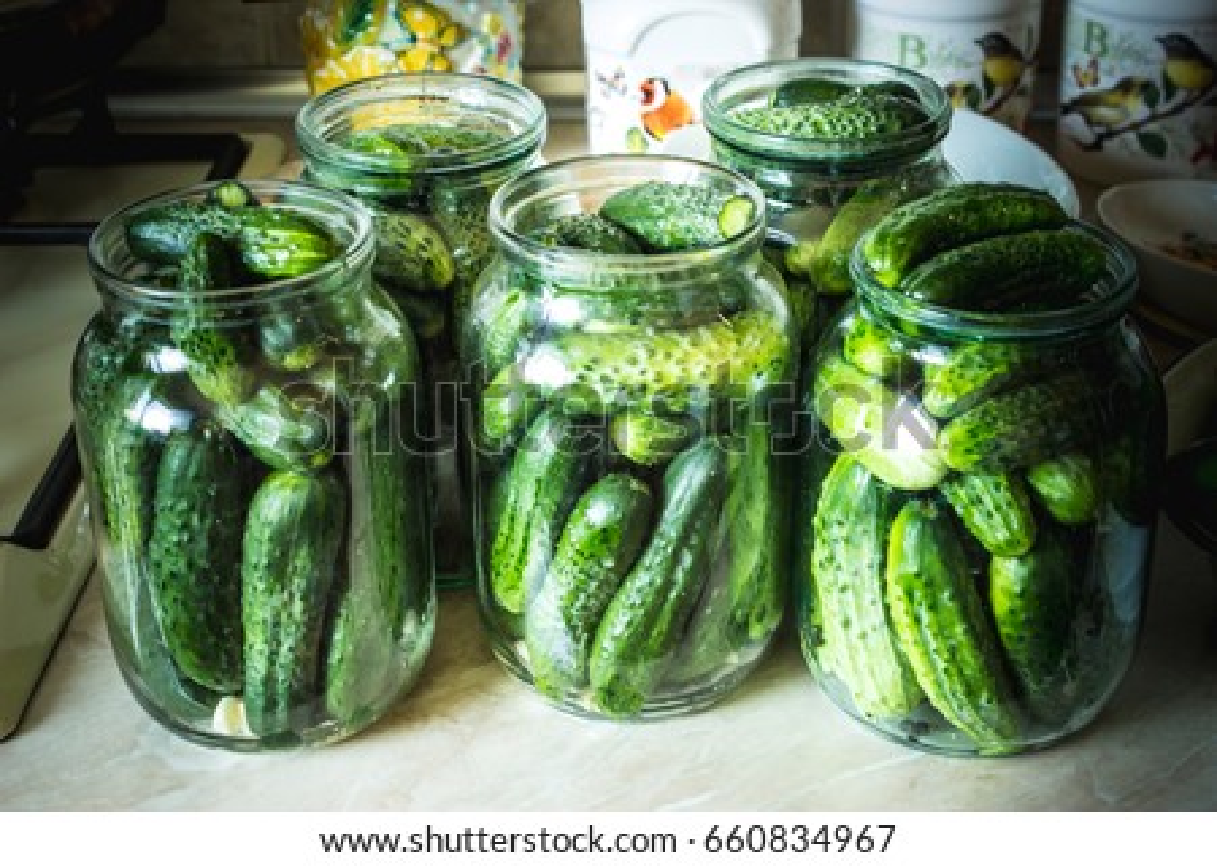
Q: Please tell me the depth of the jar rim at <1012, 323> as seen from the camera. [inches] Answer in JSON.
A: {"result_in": 29.4}
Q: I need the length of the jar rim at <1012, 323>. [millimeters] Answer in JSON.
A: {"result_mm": 85}
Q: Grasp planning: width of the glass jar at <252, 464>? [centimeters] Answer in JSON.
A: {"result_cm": 11.1}
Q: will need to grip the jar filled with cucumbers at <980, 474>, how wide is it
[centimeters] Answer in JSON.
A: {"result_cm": 11.4}
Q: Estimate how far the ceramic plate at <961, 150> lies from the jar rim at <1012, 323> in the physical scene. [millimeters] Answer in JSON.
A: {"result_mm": 383}
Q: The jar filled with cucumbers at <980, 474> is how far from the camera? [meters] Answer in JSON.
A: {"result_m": 0.761}
